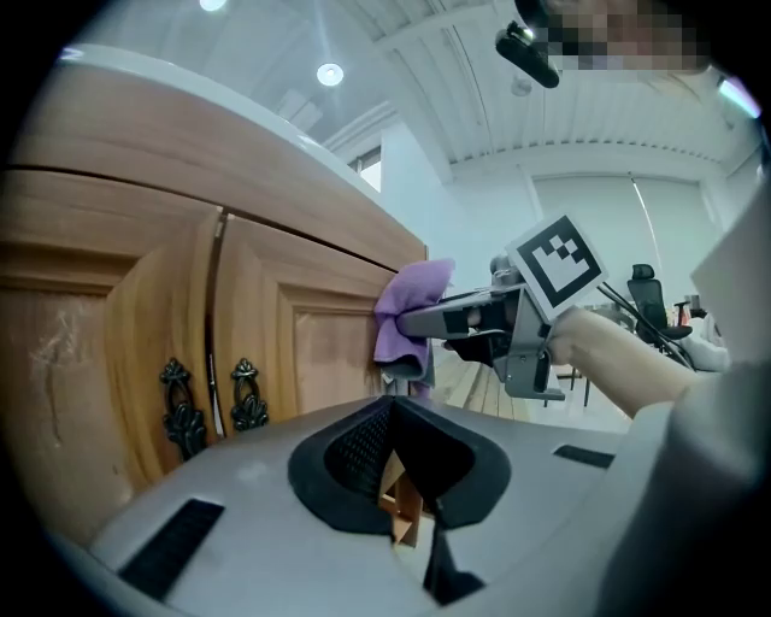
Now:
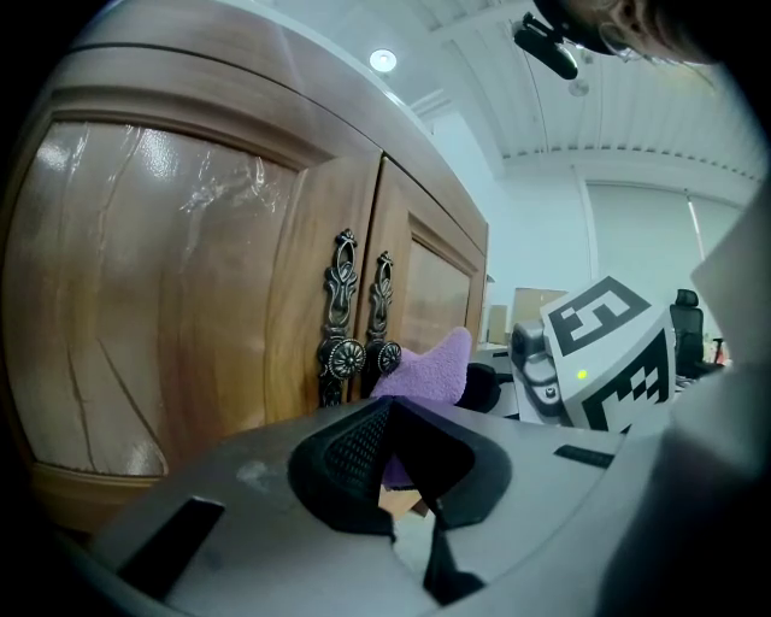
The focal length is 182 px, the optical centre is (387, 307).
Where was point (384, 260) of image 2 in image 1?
[241, 374]
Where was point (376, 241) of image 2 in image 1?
[222, 354]
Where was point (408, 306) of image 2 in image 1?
[309, 399]
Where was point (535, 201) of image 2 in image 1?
[483, 203]
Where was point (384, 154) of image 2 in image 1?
[227, 212]
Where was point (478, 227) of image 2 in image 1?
[412, 253]
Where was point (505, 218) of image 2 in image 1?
[456, 222]
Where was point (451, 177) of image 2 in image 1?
[361, 205]
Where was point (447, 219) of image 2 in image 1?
[356, 265]
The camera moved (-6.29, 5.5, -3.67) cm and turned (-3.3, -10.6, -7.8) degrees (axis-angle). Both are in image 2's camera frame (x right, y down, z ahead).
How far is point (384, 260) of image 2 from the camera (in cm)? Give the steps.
Match in image 1: (241, 374)
Lens distortion: too large to triangulate
Estimated depth ~ 12.7 cm
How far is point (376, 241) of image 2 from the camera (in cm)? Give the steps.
Match in image 1: (222, 354)
Lens distortion: too large to triangulate
Estimated depth ~ 12.4 cm
